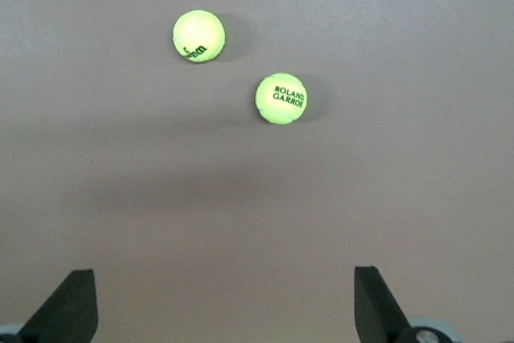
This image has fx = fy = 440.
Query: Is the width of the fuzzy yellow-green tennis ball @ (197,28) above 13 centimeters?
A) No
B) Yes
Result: A
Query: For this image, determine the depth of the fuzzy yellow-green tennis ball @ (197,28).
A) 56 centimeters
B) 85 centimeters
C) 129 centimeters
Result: A
